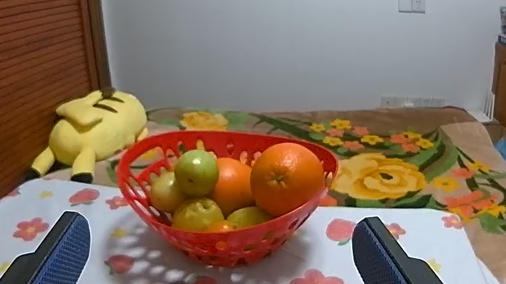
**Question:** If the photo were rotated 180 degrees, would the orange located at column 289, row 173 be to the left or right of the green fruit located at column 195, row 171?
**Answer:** left

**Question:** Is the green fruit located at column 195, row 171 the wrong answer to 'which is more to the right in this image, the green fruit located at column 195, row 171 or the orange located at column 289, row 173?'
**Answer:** yes

